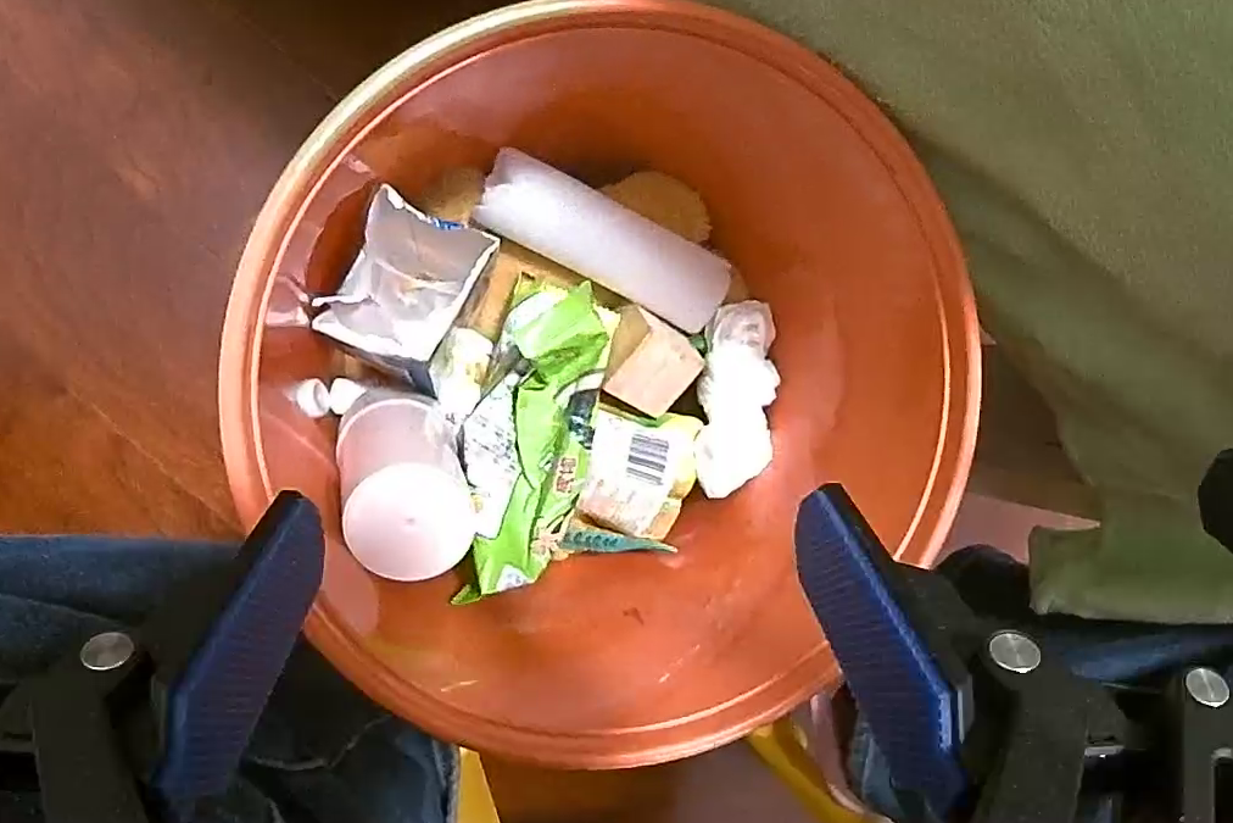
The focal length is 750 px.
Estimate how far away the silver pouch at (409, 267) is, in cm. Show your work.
Actual span ≈ 5.3 cm
Edges: (366, 358), (434, 218)
Apparent span = √((434 − 366)² + (358 − 218)²) = 156 px
Distance = focal length × actual span ÷ apparent span = 750 × 5.3 ÷ 156 = 25.5 cm
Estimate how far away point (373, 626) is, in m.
0.214
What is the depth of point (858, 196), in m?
0.249
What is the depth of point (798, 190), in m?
0.277
